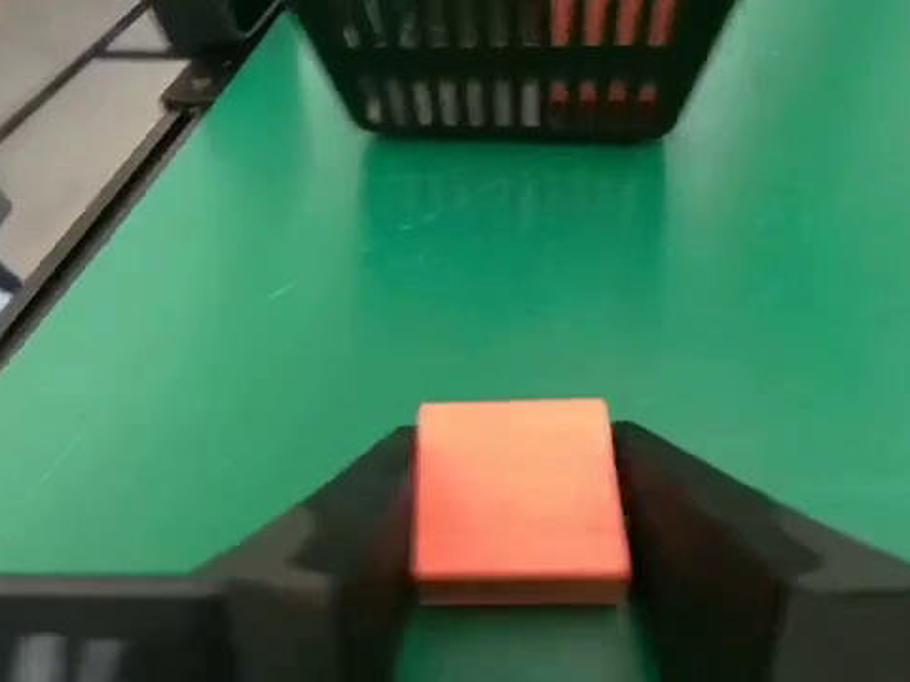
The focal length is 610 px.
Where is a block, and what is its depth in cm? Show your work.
Pixel: (518, 542)
Edges: (520, 402), (520, 603)
Size in pixels = 603 - 402 = 201 px
Physical size ~ 3.1 cm
Distance from the camera = focal length * physical size / size in pixels = 610 * 3.1 / 201 = 9.4 cm
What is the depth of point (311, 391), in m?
0.119
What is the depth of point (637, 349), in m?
0.117
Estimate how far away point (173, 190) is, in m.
0.162
